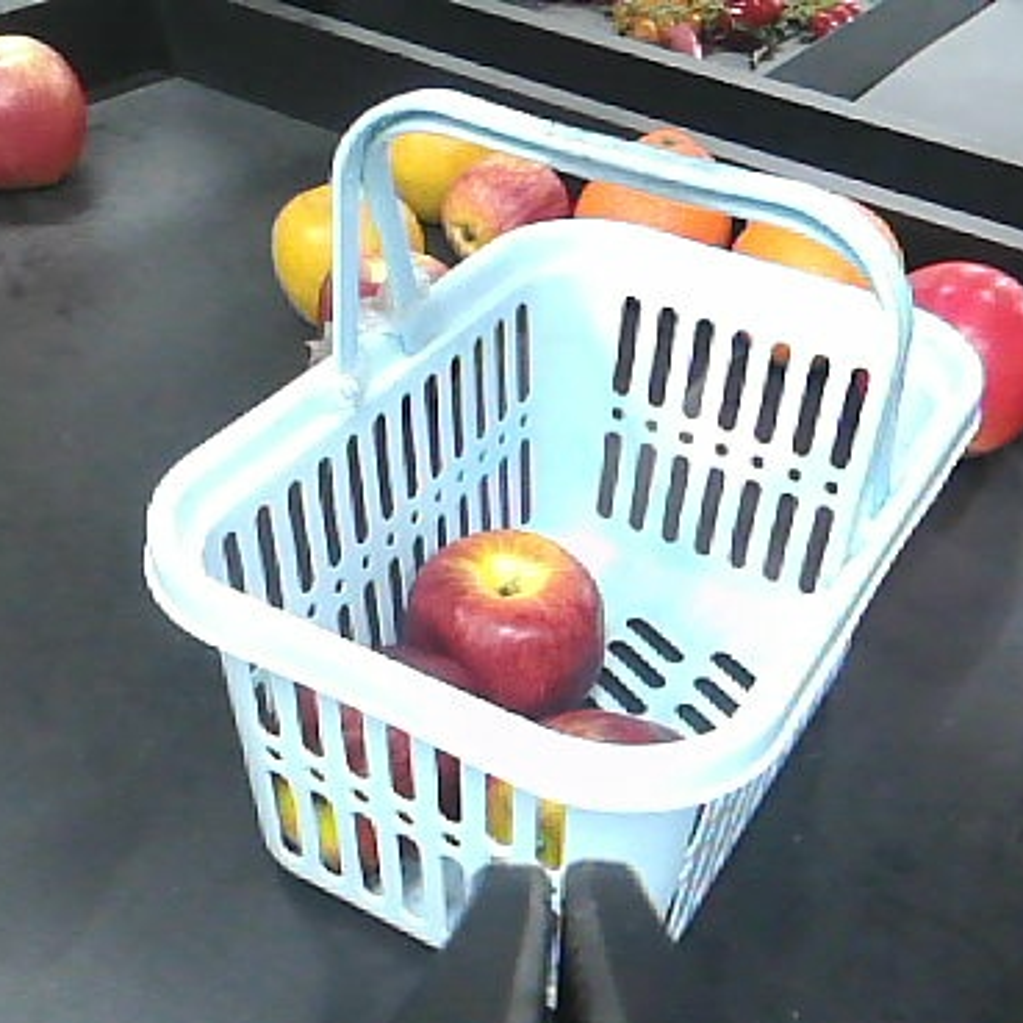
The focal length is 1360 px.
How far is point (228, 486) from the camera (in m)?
0.423
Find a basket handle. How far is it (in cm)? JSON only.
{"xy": [589, 153], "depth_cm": 38.0}
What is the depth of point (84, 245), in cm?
83.0
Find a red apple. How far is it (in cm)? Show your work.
Location: (500, 602)
Opposite edges: (433, 556), (596, 675)
Size in pixels = √((596 − 433)² + (675 − 556)²) = 202 px
Physical size ≈ 7.6 cm
Depth = focal length × physical size / size in pixels = 1360 × 7.6 / 202 = 51.2 cm
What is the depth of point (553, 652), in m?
0.496
